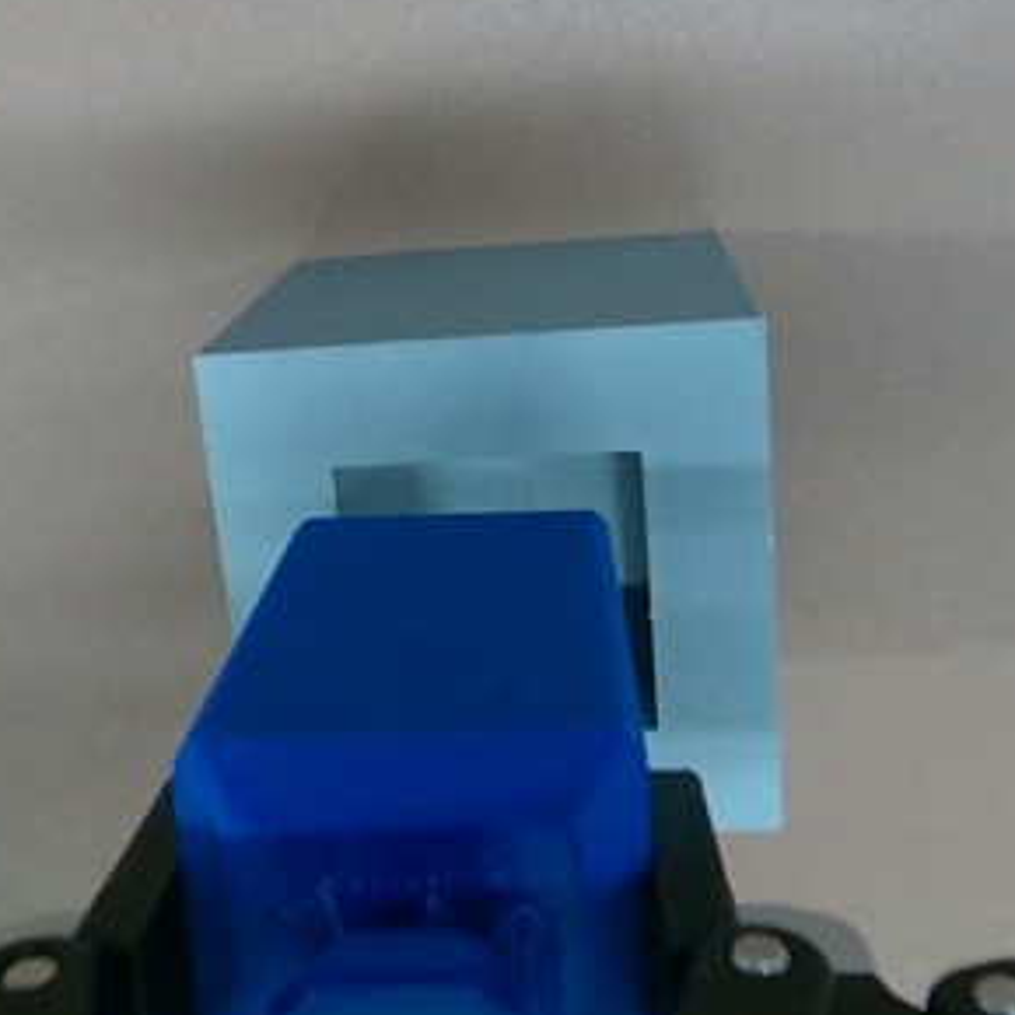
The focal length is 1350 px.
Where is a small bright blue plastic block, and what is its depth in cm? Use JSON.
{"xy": [414, 778], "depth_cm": 12.8}
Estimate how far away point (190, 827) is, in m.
0.13
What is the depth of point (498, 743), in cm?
13.0
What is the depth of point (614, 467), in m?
0.23
